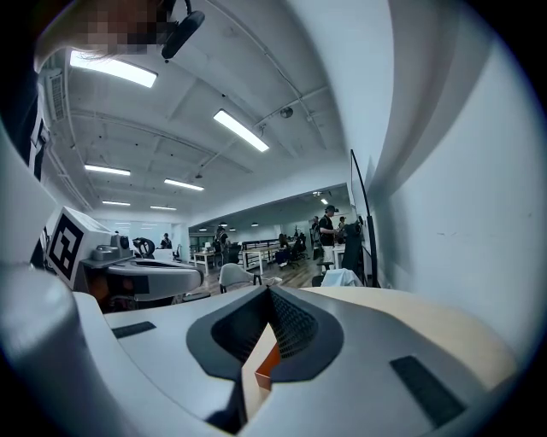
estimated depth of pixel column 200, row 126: 2.13 metres
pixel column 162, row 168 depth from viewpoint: 3.27 metres
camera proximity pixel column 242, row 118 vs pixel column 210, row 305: pixel column 210, row 305
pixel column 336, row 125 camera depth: 2.13 metres
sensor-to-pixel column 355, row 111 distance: 0.73 metres
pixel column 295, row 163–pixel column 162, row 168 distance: 4.17 metres
